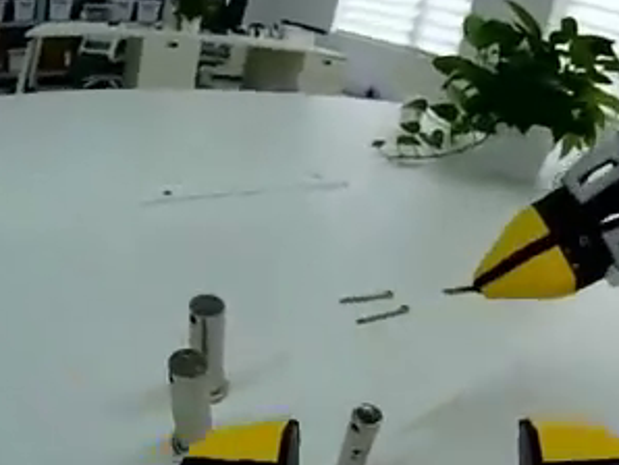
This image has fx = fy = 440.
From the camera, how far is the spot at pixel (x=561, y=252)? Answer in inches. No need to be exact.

About 7 inches from the camera.

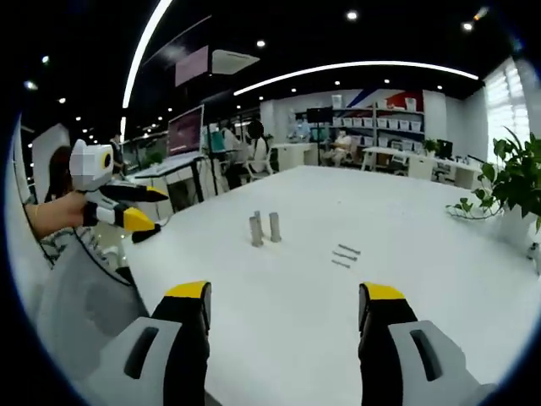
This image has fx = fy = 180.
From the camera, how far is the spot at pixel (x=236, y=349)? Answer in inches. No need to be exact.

About 6 inches from the camera.

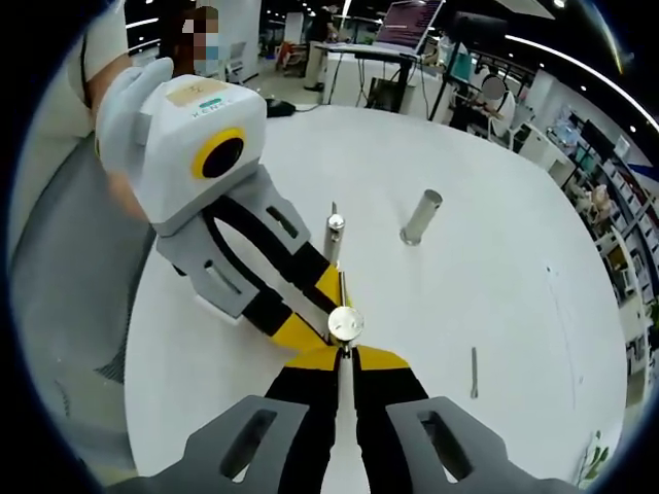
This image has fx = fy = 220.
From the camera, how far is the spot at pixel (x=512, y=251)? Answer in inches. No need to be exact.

About 10 inches from the camera.

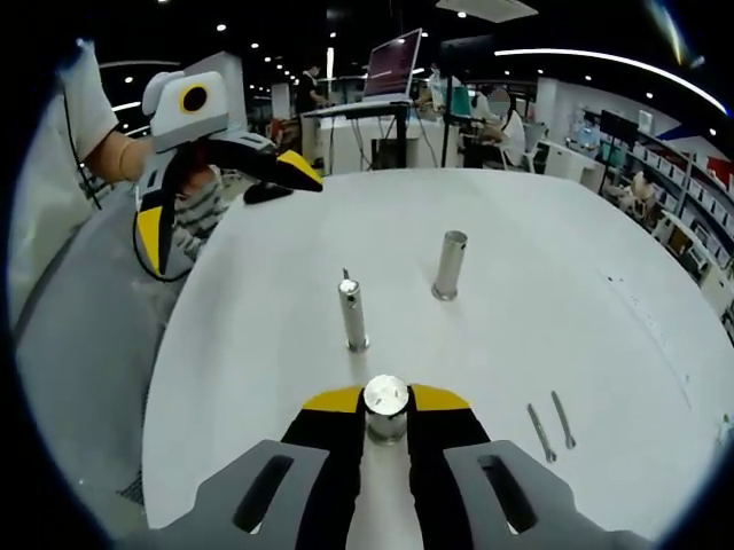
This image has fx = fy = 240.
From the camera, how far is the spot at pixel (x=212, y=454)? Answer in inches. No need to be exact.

About 4 inches from the camera.

